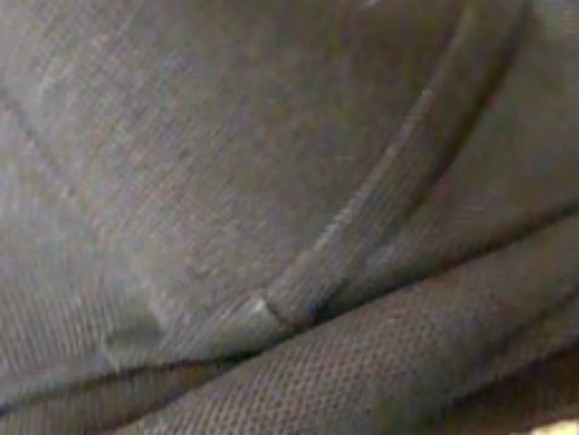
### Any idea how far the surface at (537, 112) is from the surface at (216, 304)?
Roughly 4.7 cm in a straight line.

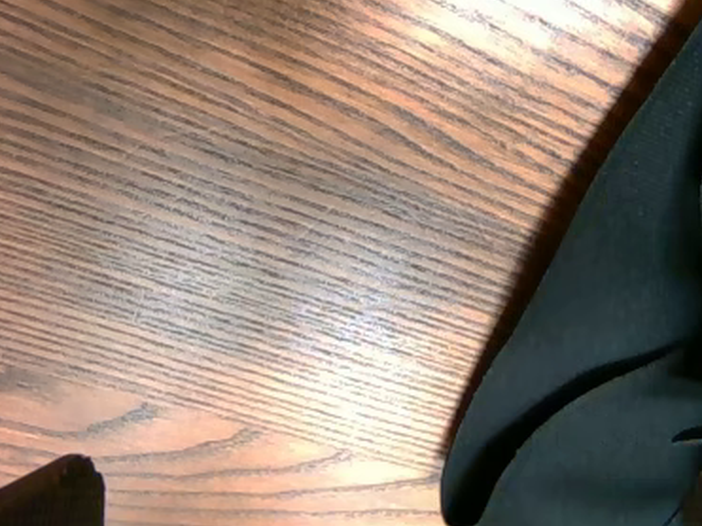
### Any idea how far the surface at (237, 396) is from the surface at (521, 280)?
Roughly 8.9 cm in a straight line.

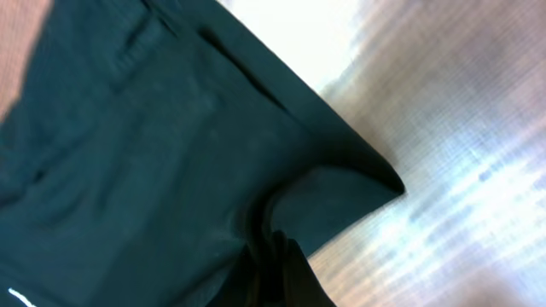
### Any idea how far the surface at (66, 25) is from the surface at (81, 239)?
Roughly 19.5 cm in a straight line.

